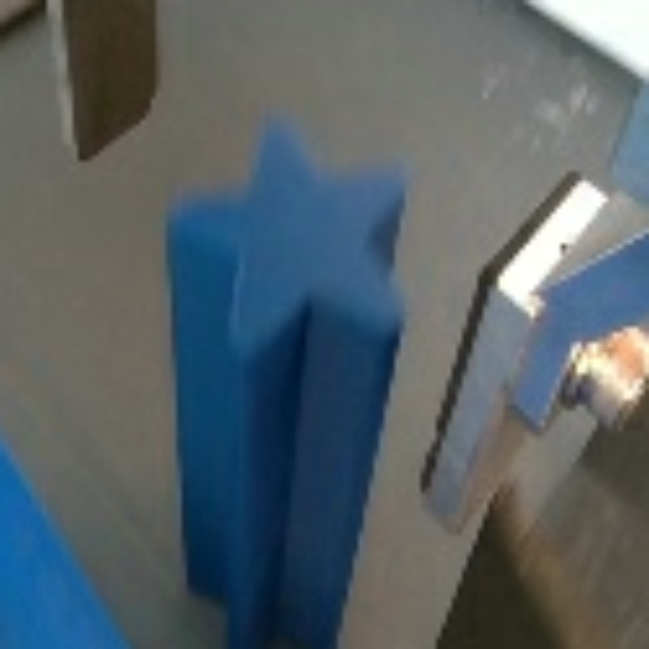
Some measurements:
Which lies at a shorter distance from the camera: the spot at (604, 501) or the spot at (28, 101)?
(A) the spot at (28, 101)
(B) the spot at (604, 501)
(B)
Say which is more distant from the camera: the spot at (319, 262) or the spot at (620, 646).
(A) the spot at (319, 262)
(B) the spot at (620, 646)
(B)
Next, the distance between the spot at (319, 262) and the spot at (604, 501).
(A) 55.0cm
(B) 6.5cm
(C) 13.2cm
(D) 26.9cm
(C)
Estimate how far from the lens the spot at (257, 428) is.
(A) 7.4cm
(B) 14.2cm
(B)
